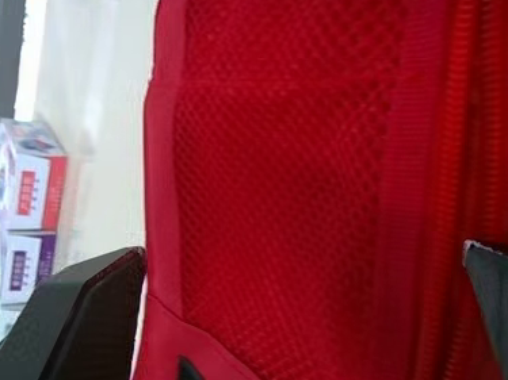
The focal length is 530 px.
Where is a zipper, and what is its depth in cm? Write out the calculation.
Position in the image: (470, 162)
Edges: (435, 163), (507, 171)
Size in pixels = √((507 - 435)² + (171 - 163)²) = 72 px
Real size ≈ 1.2 cm
Distance = focal length × real size / size in pixels = 530 × 1.2 / 72 = 8.8 cm
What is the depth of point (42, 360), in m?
0.06
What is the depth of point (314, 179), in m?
0.13
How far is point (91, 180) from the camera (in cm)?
32.3
